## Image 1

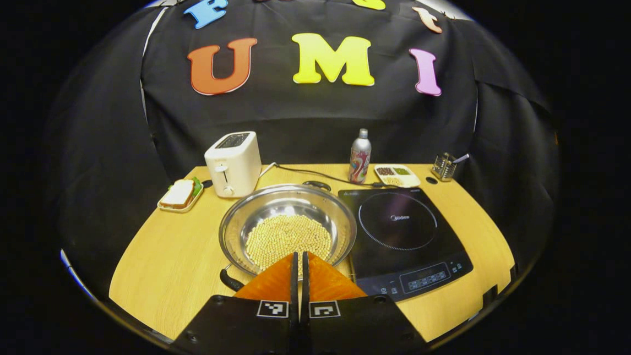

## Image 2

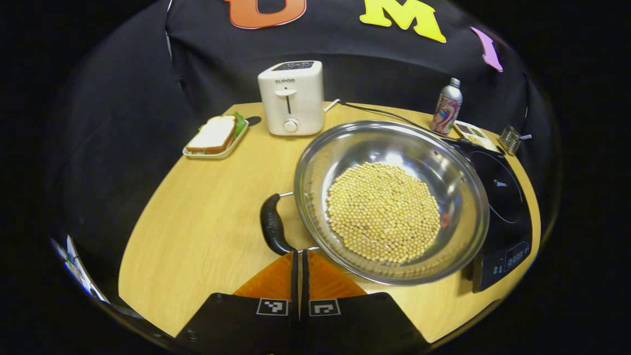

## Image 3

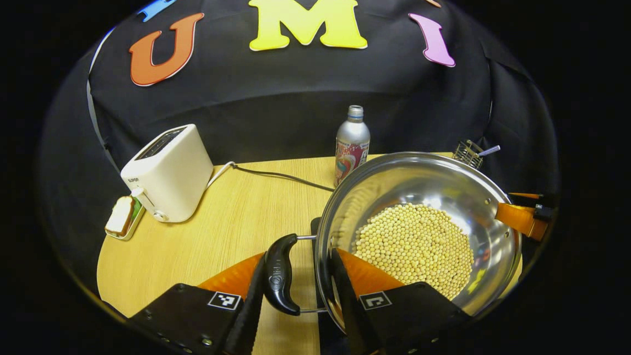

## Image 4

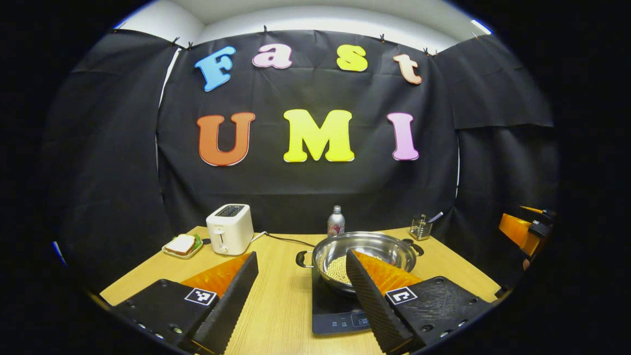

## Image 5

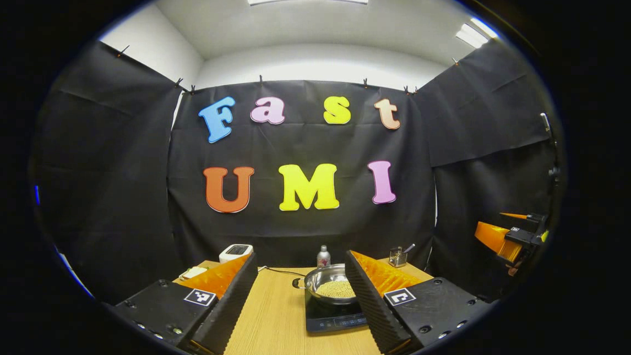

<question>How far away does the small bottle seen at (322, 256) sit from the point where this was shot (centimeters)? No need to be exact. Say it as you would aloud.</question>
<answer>Sixty-seven centimetres</answer>
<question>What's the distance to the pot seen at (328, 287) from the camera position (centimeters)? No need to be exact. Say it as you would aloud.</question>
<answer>Forty-five centimetres</answer>
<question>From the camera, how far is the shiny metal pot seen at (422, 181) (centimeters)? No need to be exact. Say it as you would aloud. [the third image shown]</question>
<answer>Twenty-one centimetres</answer>
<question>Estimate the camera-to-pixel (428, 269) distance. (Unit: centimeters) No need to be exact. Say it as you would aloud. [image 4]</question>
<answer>Thirty-nine centimetres</answer>
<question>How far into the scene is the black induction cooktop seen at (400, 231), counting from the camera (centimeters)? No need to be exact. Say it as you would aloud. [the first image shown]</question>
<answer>Thirty-two centimetres</answer>
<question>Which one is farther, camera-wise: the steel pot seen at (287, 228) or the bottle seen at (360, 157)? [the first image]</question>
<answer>The bottle</answer>
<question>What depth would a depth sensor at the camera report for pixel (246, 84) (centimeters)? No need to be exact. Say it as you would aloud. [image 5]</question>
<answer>One hundred twelve centimetres</answer>
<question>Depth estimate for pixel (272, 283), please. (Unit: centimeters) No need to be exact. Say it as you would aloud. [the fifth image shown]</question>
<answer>Sixty-two centimetres</answer>
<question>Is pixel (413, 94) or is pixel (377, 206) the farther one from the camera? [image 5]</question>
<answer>Pixel (413, 94)</answer>
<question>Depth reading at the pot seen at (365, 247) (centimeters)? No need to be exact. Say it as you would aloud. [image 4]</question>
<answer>Forty-five centimetres</answer>
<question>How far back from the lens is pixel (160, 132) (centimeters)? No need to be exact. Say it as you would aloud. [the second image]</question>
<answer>Forty-two centimetres</answer>
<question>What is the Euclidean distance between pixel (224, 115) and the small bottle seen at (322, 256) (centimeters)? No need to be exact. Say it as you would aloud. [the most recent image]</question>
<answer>One hundred fourteen centimetres</answer>
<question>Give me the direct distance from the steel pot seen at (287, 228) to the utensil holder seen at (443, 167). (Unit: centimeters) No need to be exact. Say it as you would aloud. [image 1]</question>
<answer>Fifty-nine centimetres</answer>
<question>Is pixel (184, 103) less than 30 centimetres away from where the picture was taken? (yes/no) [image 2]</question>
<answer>No</answer>
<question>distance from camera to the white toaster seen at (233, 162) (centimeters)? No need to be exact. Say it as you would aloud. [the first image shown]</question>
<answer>Forty-one centimetres</answer>
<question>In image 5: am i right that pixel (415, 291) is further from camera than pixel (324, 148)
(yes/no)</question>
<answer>No</answer>
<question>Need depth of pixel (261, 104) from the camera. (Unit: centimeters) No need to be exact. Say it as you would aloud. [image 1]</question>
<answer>Sixty-two centimetres</answer>
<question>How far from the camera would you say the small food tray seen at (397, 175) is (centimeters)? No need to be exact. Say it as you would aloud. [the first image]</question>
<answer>Fifty-six centimetres</answer>
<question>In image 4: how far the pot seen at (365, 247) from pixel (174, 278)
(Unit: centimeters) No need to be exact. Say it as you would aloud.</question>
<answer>Fifty-eight centimetres</answer>
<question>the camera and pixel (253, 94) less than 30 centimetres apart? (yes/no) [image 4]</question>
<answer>No</answer>
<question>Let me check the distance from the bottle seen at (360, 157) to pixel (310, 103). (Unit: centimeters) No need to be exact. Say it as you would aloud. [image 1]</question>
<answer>Thirty-five centimetres</answer>
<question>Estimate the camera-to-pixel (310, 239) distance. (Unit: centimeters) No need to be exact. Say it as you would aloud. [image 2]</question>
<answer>Twenty-one centimetres</answer>
